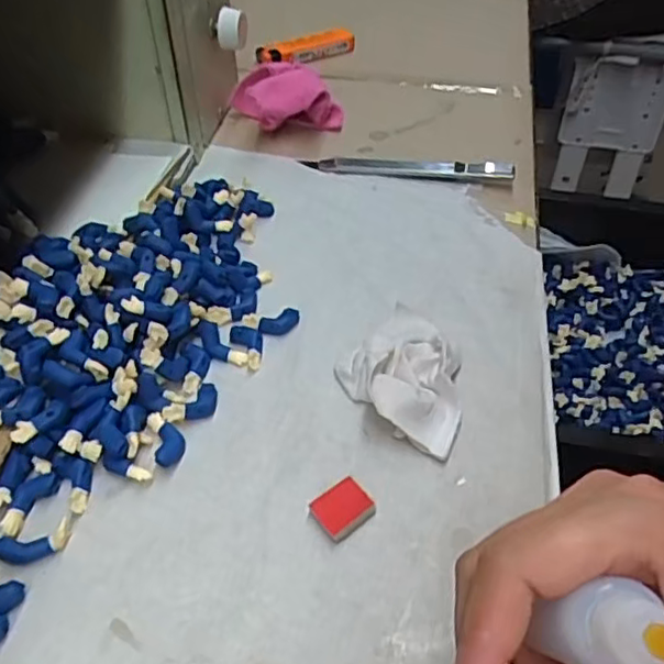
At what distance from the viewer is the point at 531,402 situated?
1.047ft

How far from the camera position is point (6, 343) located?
31.4cm

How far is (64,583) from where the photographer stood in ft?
0.866

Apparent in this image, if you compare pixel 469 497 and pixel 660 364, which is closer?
pixel 469 497

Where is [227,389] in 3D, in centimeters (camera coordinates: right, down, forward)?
(-4.9, 2.7, 32.8)

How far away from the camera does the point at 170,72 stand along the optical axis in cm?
40.9

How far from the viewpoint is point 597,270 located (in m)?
0.712

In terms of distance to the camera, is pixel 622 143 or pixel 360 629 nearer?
pixel 360 629

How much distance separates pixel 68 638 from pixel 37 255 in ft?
0.605

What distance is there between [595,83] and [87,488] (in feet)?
3.702

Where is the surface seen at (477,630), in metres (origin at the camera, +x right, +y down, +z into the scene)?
(0.035, 0.072, 0.167)

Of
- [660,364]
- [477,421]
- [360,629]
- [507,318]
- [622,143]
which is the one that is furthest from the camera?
[622,143]

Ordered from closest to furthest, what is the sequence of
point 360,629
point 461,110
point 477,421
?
point 360,629
point 477,421
point 461,110

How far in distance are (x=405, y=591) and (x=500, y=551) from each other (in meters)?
0.101

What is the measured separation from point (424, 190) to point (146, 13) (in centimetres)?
19.0

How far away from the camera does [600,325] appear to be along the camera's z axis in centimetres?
67.3

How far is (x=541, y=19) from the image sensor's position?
3.503ft

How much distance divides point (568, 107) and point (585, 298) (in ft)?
2.127

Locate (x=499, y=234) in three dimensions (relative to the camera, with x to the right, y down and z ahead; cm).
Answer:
(9.7, -5.6, 40.3)

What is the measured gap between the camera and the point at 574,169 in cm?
130.9

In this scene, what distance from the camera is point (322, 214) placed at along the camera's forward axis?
1.373 ft

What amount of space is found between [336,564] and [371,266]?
17.5 cm

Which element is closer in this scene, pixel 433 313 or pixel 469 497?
pixel 469 497
